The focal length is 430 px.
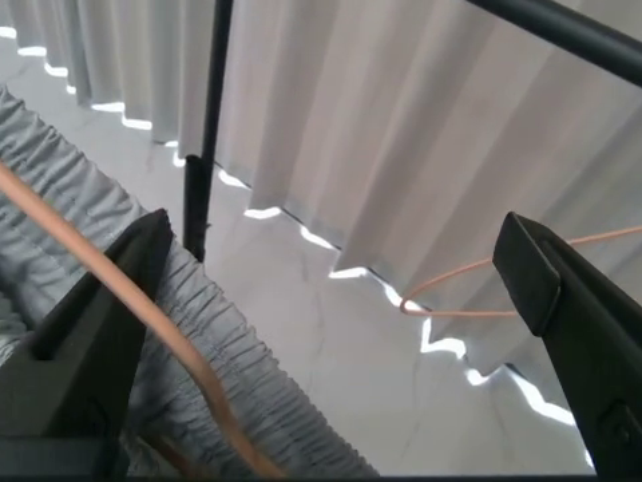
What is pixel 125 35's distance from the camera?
141.8 centimetres

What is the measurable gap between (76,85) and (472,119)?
4.807 feet

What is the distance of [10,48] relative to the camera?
68.98 inches

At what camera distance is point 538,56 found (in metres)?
0.874

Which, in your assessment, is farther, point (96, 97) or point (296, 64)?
point (96, 97)

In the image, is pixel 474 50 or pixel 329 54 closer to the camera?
pixel 474 50

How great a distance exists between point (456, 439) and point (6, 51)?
2.234 m

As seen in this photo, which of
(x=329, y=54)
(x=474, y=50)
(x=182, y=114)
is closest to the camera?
(x=474, y=50)

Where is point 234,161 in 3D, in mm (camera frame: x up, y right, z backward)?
(286, -313, -1538)

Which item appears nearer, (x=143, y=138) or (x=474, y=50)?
(x=474, y=50)

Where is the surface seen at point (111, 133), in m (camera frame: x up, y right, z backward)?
(0.410, -0.797, -1.598)

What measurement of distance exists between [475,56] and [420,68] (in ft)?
0.416

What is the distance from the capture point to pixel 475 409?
1.283 meters

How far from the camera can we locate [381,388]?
1.254 m

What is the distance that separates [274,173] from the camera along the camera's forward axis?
144.4 centimetres

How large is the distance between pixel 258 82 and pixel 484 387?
3.762 feet

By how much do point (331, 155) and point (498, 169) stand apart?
477 millimetres

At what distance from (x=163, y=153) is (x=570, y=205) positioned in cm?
132.6

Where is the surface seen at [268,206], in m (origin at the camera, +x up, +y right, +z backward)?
(0.123, -0.193, -1.541)

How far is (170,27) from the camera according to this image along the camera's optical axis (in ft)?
4.372

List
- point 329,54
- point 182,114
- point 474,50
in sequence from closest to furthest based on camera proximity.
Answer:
1. point 474,50
2. point 329,54
3. point 182,114

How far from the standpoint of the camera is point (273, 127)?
1316 millimetres

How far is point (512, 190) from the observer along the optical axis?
3.459ft
